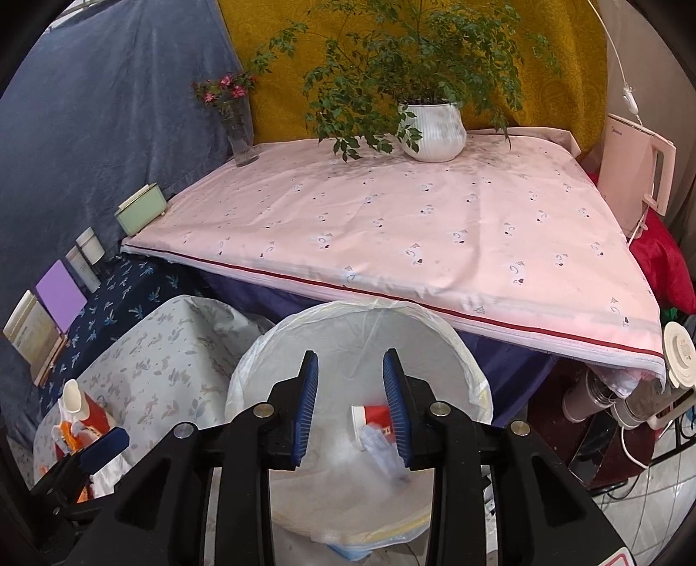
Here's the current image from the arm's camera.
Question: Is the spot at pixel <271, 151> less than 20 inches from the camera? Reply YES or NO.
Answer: NO

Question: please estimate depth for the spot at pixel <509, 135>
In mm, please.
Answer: 576 millimeters

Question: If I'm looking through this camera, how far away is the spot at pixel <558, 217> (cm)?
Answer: 31.5 centimeters

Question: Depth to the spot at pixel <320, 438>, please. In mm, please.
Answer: 361 millimeters

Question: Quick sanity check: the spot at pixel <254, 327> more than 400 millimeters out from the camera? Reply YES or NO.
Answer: YES

